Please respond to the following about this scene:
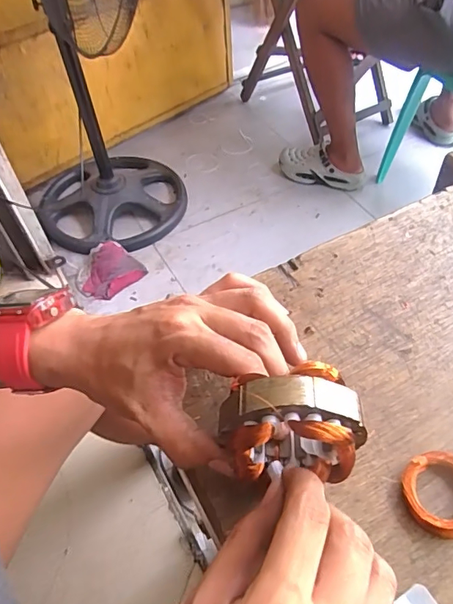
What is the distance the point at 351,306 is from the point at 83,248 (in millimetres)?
1117

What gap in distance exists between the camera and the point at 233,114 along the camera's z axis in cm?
176.3

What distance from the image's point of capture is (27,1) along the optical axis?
1223mm

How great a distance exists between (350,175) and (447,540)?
4.284 feet

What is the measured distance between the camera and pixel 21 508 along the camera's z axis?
45.4 centimetres

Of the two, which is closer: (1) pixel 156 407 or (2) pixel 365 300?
(1) pixel 156 407

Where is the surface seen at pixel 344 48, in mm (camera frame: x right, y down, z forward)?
(317, -679, 1194)

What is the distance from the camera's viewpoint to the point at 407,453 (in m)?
0.279

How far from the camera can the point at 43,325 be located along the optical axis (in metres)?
0.306

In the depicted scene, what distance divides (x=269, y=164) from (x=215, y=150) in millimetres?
208

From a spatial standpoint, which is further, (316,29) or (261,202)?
(261,202)

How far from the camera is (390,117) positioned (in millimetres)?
1639

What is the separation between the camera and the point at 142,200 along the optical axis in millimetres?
1412

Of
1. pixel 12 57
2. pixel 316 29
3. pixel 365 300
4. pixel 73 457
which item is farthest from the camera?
pixel 12 57

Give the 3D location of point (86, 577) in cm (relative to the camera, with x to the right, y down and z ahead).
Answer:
(-19.8, 39.8, 70.7)

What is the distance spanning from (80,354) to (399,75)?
1.613 metres

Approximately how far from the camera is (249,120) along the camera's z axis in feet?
5.657

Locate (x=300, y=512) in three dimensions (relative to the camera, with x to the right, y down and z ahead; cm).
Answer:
(3.2, 8.9, 19.7)

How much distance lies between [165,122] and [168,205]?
1.592ft

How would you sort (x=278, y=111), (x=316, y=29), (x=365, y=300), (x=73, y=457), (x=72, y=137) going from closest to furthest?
(x=365, y=300)
(x=73, y=457)
(x=316, y=29)
(x=72, y=137)
(x=278, y=111)

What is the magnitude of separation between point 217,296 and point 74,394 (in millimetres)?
252

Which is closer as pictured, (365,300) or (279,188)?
(365,300)

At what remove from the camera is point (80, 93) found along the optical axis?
1.148 metres
